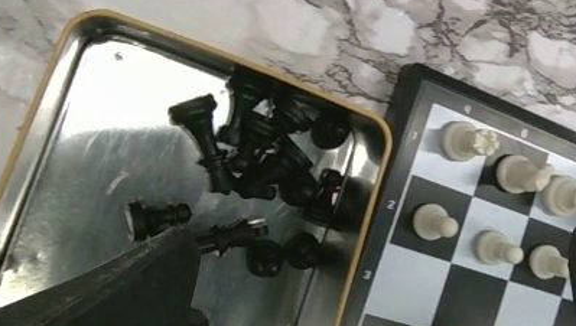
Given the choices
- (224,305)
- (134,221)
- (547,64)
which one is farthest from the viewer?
(547,64)

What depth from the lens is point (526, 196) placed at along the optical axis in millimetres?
278

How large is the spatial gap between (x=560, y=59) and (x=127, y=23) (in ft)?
0.67

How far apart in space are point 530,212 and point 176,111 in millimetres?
162

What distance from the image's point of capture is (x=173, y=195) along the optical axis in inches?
10.41

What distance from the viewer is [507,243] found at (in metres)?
0.26

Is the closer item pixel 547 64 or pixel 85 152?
pixel 85 152

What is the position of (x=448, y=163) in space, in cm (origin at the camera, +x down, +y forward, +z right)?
(0.0, 27.0, 7.1)

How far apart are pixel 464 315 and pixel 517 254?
0.134 feet

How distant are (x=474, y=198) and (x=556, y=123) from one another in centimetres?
5.6

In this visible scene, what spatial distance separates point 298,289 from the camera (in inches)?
10.84

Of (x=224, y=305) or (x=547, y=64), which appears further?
(x=547, y=64)

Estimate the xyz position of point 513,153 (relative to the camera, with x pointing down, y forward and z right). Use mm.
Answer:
(-4, 274, 103)

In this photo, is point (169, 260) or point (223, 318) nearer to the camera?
point (169, 260)

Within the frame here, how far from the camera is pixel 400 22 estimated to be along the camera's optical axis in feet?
0.92

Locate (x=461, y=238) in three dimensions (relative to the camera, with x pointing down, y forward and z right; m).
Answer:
(0.034, 0.272, 0.078)

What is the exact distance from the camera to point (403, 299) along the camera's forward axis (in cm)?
26.9

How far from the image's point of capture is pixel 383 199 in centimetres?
26.5

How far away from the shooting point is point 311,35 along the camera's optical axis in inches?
10.75

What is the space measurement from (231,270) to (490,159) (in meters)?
0.12

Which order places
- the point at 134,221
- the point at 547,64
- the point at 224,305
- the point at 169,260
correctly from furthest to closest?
the point at 547,64 > the point at 224,305 > the point at 134,221 > the point at 169,260

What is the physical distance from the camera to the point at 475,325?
0.28m

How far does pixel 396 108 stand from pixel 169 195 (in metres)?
0.10
